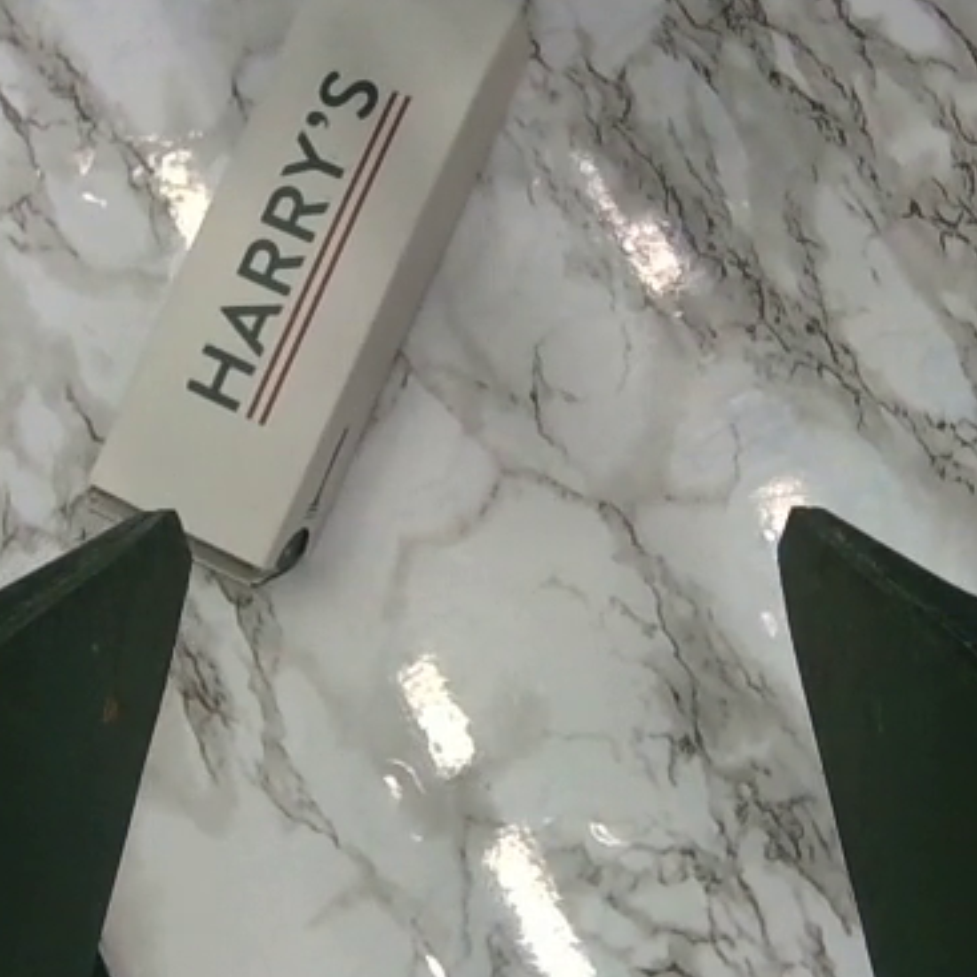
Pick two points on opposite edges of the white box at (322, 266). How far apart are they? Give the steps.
True size ≈ 6.1 cm
Edges: (209, 215), (416, 308)
Size in pixels = √((416 - 209)² + (308 - 215)²) = 227 px
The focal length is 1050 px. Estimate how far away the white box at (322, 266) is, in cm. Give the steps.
Distance from the camera = focal length · true size / size in pixels = 1050 · 6.1 / 227 = 28.2 cm
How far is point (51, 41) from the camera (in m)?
0.328
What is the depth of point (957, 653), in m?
0.091
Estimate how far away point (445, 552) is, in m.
0.305
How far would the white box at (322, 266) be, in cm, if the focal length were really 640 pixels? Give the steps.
Distance from the camera = focal length · true size / size in pixels = 640 · 6.1 / 227 = 17.2 cm
